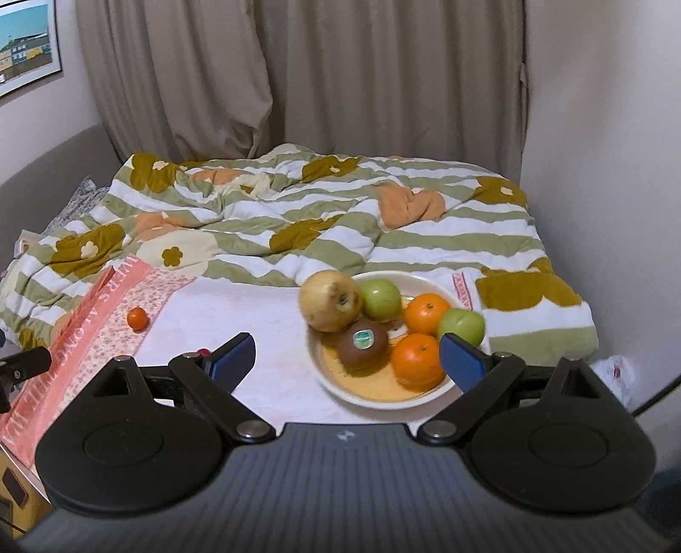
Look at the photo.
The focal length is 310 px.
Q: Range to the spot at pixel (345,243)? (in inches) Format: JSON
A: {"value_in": 31}
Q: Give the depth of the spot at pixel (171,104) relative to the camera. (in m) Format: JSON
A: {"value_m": 1.22}
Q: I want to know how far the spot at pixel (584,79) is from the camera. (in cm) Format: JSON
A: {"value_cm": 60}
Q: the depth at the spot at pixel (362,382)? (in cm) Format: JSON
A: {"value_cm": 33}
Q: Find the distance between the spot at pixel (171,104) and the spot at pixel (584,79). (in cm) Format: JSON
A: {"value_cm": 166}
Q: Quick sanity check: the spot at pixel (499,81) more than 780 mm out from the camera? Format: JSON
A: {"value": true}
